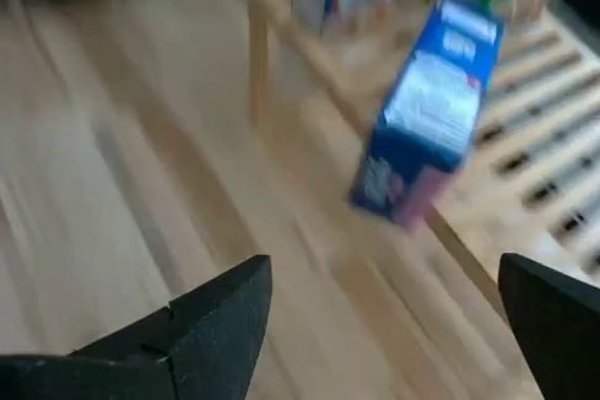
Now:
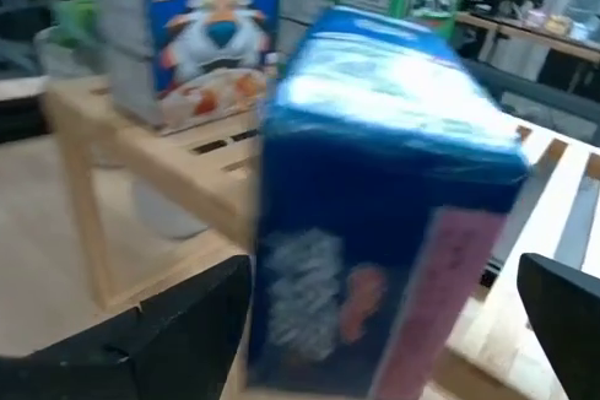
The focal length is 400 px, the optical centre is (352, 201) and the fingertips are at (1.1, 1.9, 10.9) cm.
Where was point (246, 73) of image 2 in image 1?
[384, 6]
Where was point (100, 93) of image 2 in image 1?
[288, 3]
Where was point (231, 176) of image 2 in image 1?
[359, 85]
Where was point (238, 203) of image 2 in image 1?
[359, 107]
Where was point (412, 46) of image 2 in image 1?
[467, 67]
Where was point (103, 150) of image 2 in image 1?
[284, 42]
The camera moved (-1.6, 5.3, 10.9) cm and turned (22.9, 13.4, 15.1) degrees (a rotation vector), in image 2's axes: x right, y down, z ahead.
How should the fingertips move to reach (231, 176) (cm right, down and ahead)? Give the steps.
In image 1: (359, 85)
Lens distortion: small
Corrected for the turn = (359, 85) rotated by (-22.9, -13.4, -15.1) degrees = (256, 261)
Disparity in y = 261 − 176 = 85 px
Pixels from centre = 261 − 201 = 60 px
Depth = (focal length × move down − pixels from centre × move ahead) / disparity = (400 × 5.3 − 60 × 10.9) / 85 = (2120 − 654) / 85 = 1466 / 85 = 17.2 cm
Right of the camera = (x − centre x) × depth / focal length = (231 − 352) × 17.2 / 400 = -5.2 cm
Down from the camera = (y − centre y) × depth / focal length = (176 − 201) × 17.2 / 400 = -1.1 cm
From the fingertips = (right, down, depth) − fingertips = (-5.2, -1.1, 17.2) − (1.1, 1.9, 10.9) = (-6.3, -3.0, 6.3) cm
Between the fingers? no
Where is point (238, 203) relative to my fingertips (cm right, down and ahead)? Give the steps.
In image 1: (359, 107)
Lens distortion: small
Corrected for the turn = (359, 107) rotated by (-22.9, -13.4, -15.1) degrees = (260, 282)
Disparity in y = 282 − 203 = 79 px
Pixels from centre = 282 − 201 = 81 px
Depth = (focal length × move down − pixels from centre × move ahead) / disparity = (400 × 5.3 − 81 × 10.9) / 79 = (2120 − 882.9) / 79 = 1237.1 / 79 = 15.7 cm
Right of the camera = (x − centre x) × depth / focal length = (238 − 352) × 15.7 / 400 = -4.5 cm
Down from the camera = (y − centre y) × depth / focal length = (203 − 201) × 15.7 / 400 = 0.1 cm
From the fingertips = (right, down, depth) − fingertips = (-4.5, 0.1, 15.7) − (1.1, 1.9, 10.9) = (-5.6, -1.8, 4.8) cm
Between the fingers? no
